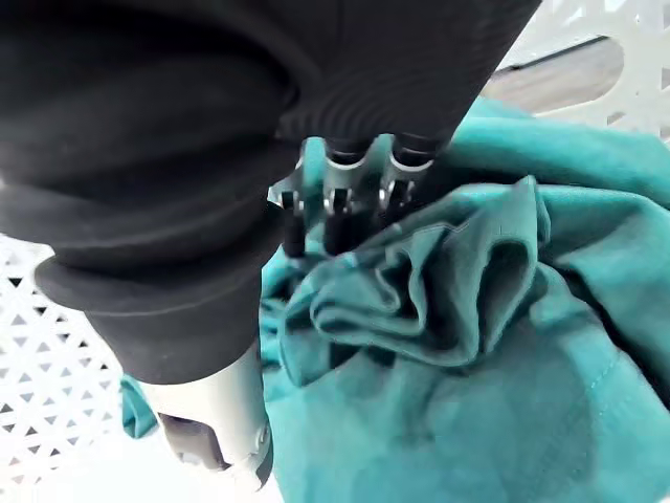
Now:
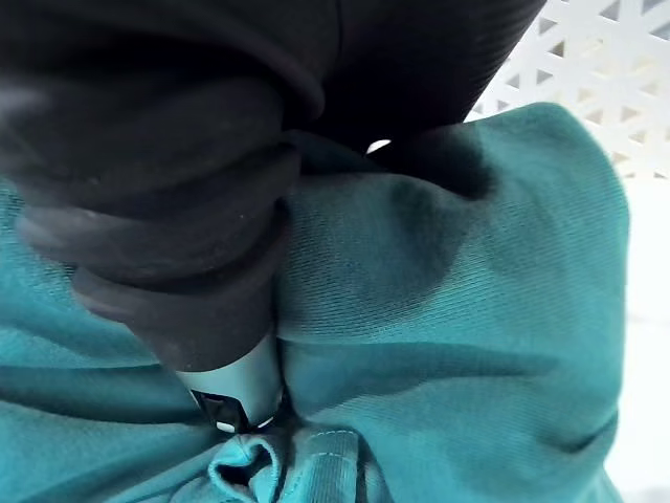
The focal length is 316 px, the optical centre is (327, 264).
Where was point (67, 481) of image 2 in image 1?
out of view
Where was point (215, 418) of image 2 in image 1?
on the gripper
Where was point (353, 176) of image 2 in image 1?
moved
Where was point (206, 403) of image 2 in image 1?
on the gripper
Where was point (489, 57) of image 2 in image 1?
on the gripper
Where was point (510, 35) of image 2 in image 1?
on the gripper
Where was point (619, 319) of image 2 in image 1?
out of view
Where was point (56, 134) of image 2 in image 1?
on the gripper
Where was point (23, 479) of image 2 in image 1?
out of view
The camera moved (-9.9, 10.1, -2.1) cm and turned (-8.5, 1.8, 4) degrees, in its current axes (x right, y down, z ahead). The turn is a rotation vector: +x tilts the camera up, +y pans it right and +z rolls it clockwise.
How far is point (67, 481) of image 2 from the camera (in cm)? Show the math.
Match in image 1: out of view, so can't triangulate
Estimated depth ≈ 7.9 cm
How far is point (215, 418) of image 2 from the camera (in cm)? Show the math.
Match in image 1: it moves with the camera, so can't triangulate
Estimated depth ≈ 8.5 cm
